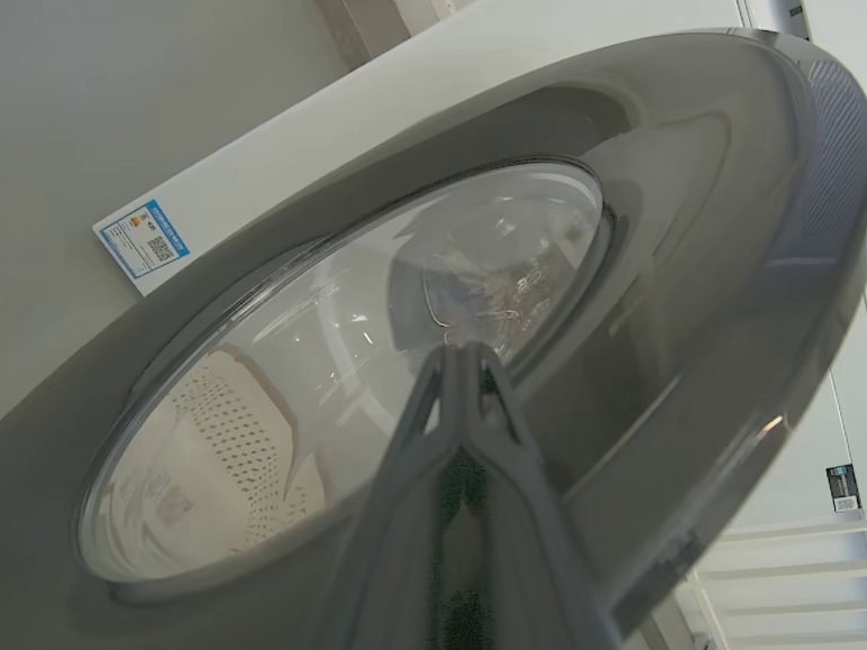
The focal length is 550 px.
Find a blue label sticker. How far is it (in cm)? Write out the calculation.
Location: (145, 244)
Endpoints: (128, 214), (159, 266)
Size in the image = √((159 − 128)² + (266 − 214)²) = 61 px
Physical size ≈ 6.5 cm
Distance from the camera = focal length × physical size ÷ size in the image = 550 × 6.5 ÷ 61 = 58.6 cm
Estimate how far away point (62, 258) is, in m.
0.58
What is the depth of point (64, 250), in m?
0.58
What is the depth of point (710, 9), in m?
0.34
